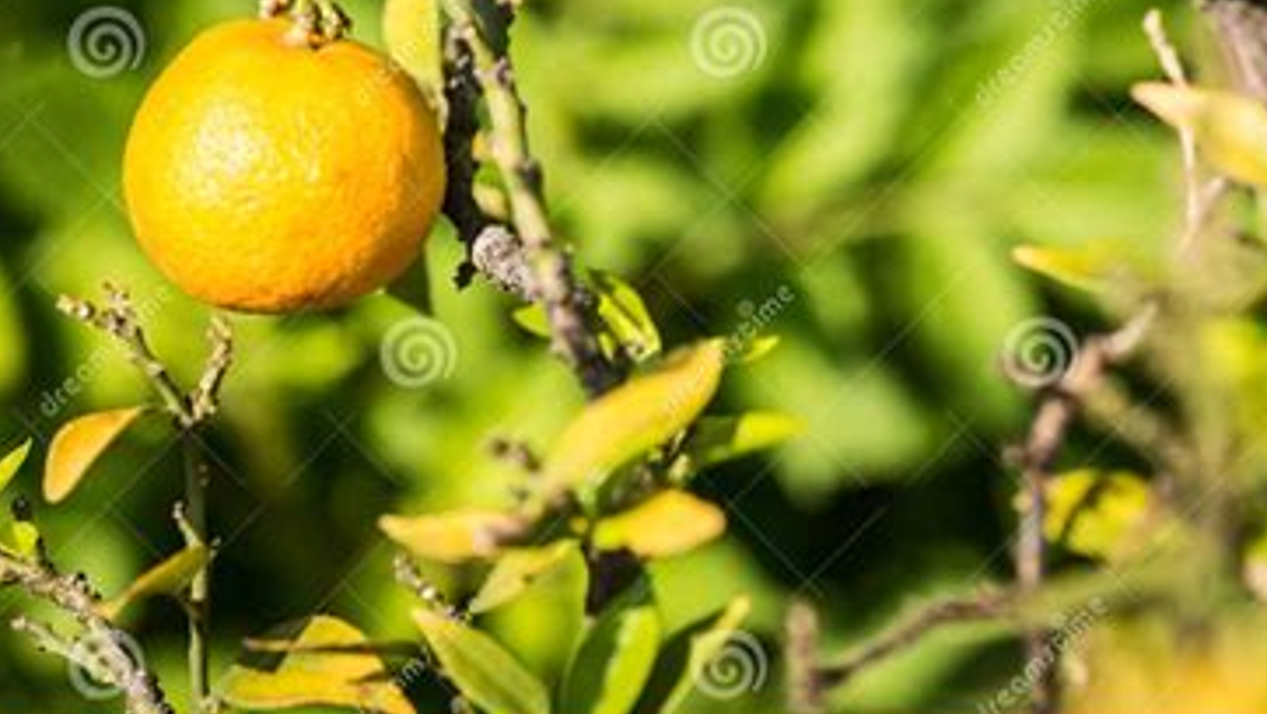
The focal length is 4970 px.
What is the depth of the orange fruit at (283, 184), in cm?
89.5
